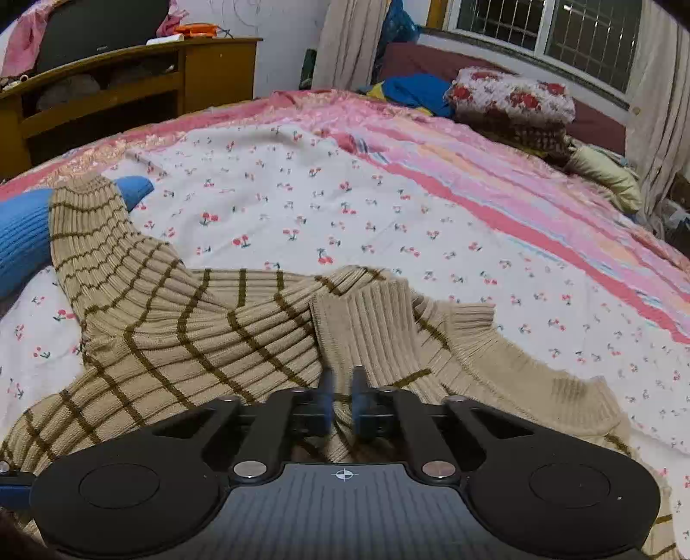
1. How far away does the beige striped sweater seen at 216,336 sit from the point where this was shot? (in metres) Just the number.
0.163
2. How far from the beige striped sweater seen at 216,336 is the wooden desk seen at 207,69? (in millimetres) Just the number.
1254
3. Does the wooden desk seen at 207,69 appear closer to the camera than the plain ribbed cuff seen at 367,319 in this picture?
no
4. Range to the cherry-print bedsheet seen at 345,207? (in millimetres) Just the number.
319
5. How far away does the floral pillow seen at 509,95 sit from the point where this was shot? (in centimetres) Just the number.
103.1
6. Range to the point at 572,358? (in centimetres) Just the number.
21.7
